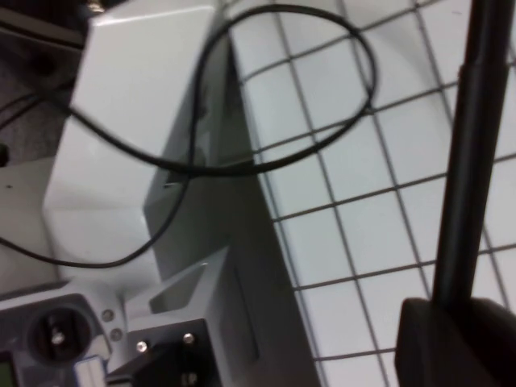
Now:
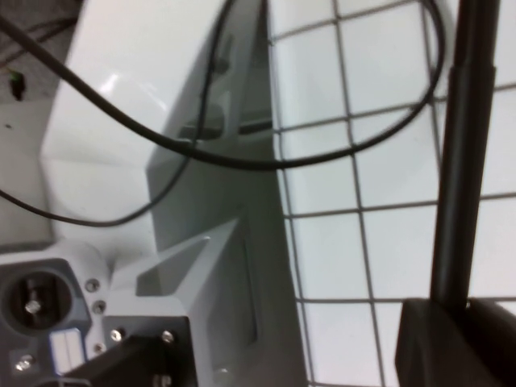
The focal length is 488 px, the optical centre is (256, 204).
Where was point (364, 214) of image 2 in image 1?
[338, 207]
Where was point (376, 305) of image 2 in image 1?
[358, 279]
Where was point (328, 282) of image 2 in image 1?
[317, 268]
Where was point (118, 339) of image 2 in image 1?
[144, 349]
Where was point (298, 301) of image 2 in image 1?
[296, 290]
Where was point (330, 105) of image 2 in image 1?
[295, 123]
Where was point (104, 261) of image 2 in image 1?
[115, 295]
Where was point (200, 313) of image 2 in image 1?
[213, 318]
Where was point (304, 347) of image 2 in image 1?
[305, 327]
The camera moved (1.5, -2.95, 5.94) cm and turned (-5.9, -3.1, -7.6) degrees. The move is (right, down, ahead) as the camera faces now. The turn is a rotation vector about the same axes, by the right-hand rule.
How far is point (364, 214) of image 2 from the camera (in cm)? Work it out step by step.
Match in image 1: (338, 207)
Lens distortion: small
Without the rotation = (338, 207) rotated by (5.9, 3.1, 7.6) degrees = (368, 169)
Disparity in y = 169 − 214 = -45 px
Pixels from centre = 169 − 204 = -35 px
Depth = (focal length × move down − pixels from centre × move ahead) ÷ disparity = (488 × (-2.95) − (-35) × 5.94) ÷ (-45) = (-1439.6 − (-207.9)) ÷ (-45) = -1231.7 ÷ (-45) = 27.4 cm
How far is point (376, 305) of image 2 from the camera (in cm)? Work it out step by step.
Match in image 1: (358, 279)
Lens distortion: small
Without the rotation = (358, 279) rotated by (5.9, 3.1, 7.6) degrees = (377, 243)
Disparity in y = 243 − 305 = -62 px
Pixels from centre = 243 − 204 = 39 px
Depth = (focal length × move down − pixels from centre × move ahead) ÷ disparity = (488 × (-2.95) − 39 × 5.94) ÷ (-62) = (-1439.6 − 231.66) ÷ (-62) = -1671.26 ÷ (-62) = 27.0 cm
